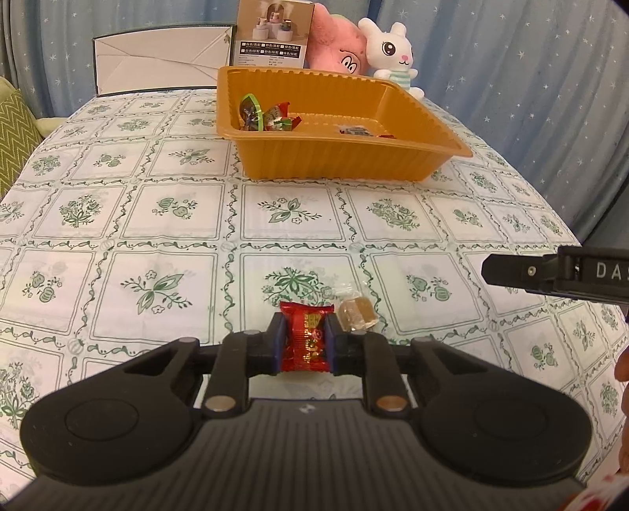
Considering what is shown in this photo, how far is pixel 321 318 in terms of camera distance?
146mm

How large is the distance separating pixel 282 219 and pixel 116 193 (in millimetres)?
164

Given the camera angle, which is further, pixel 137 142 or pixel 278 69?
pixel 278 69

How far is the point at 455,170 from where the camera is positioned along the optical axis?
378 millimetres

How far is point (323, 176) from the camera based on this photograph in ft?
0.965

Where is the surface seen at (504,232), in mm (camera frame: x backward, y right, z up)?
(-298, 239, 20)

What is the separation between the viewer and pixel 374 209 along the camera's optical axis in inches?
10.85

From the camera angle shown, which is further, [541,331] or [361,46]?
[361,46]

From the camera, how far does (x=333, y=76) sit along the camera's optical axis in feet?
1.217

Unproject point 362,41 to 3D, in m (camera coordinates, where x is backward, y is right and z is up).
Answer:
(-0.471, 0.110, 0.414)

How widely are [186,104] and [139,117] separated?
79mm

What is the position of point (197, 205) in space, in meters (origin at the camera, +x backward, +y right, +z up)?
(-0.240, -0.095, 0.038)

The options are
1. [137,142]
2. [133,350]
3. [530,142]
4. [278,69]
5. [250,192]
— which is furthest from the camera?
[530,142]

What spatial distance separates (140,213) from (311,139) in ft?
0.519

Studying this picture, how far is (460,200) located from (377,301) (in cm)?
20.7

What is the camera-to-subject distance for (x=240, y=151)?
0.243m

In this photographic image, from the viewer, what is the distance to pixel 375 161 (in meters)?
0.281

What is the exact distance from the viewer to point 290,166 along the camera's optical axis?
0.881ft

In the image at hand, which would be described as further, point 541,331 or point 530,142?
point 530,142

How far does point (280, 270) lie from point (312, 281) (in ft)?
0.080

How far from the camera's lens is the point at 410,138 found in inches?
14.38

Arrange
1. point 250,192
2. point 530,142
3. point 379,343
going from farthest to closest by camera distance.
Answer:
point 530,142 → point 250,192 → point 379,343

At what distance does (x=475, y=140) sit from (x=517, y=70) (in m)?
0.463
